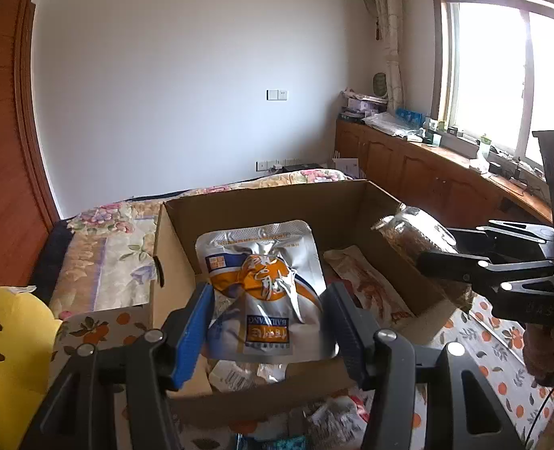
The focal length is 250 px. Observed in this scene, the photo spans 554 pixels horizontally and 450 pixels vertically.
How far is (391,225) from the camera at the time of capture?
16.6 centimetres

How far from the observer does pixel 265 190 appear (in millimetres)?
319

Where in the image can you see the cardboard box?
[177, 247]

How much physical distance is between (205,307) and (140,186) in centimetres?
195.5

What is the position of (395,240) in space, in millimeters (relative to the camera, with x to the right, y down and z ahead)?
(85, 11, 162)

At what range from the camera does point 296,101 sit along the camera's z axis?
1.847m

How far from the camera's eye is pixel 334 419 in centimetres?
16.9

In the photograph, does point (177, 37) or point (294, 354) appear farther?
point (177, 37)

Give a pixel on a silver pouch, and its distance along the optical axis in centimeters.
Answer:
[265,287], 10.6 centimeters

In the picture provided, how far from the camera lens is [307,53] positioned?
164.4 cm

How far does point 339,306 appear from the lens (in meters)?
0.096

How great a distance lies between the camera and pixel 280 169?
2.106 m

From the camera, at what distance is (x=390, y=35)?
1.386 m

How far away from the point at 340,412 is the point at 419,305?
17.8cm

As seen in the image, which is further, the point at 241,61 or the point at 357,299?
the point at 241,61

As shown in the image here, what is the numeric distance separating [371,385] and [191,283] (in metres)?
0.274

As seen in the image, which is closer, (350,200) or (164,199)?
(350,200)

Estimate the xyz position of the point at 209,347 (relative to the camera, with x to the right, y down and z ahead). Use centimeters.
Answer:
(-2.9, 5.3, 9.4)

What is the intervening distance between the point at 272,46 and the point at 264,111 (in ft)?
1.793
